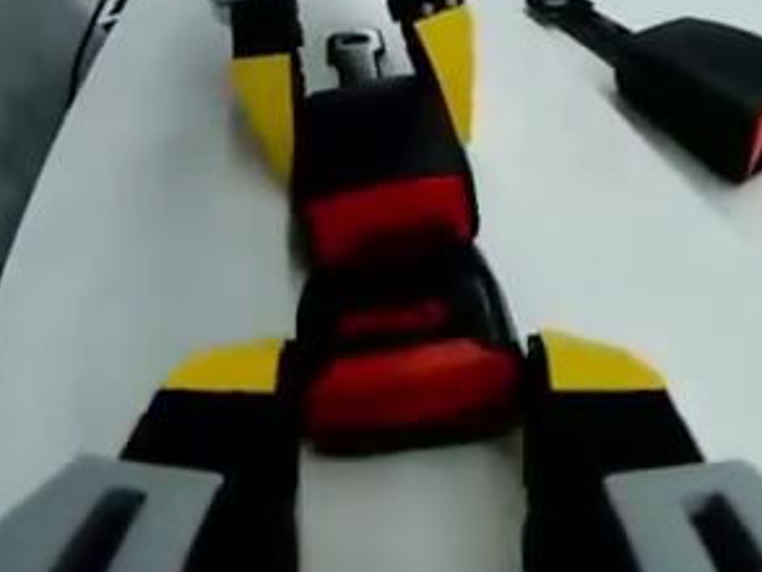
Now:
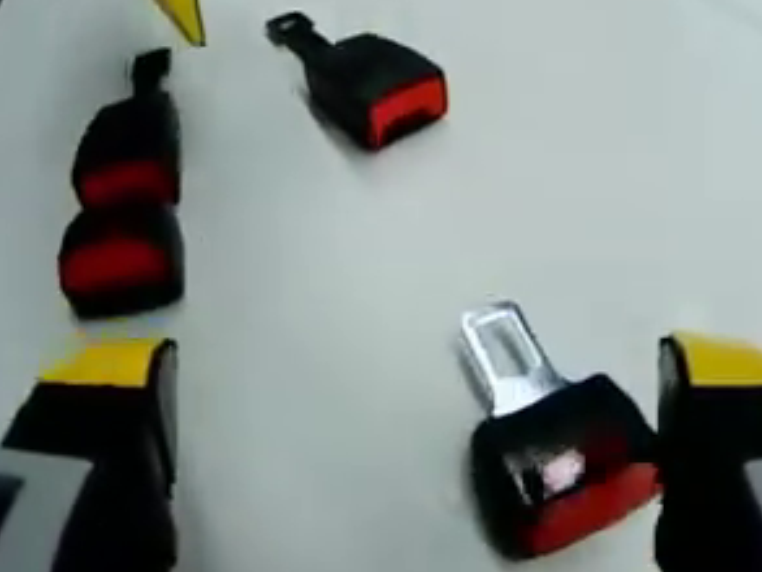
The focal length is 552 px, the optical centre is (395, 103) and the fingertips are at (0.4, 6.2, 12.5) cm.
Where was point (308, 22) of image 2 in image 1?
[584, 1]
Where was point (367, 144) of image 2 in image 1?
[734, 168]
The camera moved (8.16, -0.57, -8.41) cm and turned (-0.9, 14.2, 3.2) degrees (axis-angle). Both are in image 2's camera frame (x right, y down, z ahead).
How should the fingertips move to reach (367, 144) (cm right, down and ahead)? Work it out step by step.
Same point in image 1: (734, 168)
Lens distortion: too large to triangulate
Estimated depth ~ 25.8 cm
Right of the camera = (x - centre x) * depth / focal length = (367 - 395) * 25.8 / 552 = -1.3 cm
Down from the camera = (y - centre y) * depth / focal length = (144 - 103) * 25.8 / 552 = 1.9 cm
From the fingertips = (right, down, depth) - fingertips = (-1.3, 1.9, 25.8) - (0.4, 6.2, 12.5) = (-1.7, -4.3, 13.3) cm
Between the fingers? no
